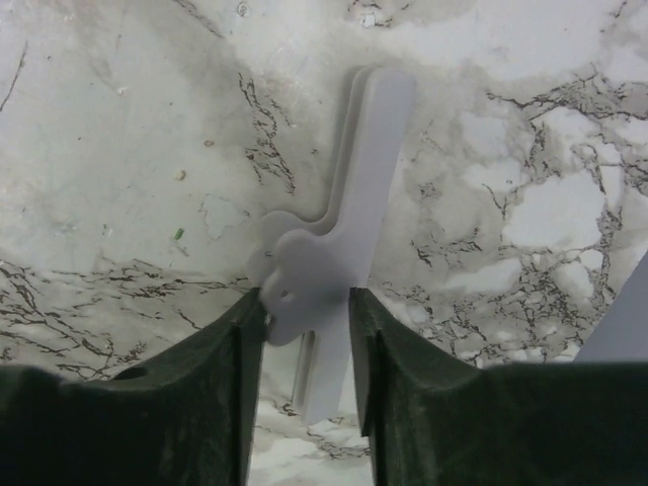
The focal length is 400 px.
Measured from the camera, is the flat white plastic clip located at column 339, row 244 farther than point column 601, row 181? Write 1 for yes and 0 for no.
0
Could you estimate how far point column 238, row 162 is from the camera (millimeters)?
about 135 millimeters
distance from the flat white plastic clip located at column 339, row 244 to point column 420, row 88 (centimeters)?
about 6.3 centimeters
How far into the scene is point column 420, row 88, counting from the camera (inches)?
about 5.6 inches
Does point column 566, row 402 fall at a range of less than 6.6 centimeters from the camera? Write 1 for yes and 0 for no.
1
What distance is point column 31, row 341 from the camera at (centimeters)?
about 14.0 centimeters
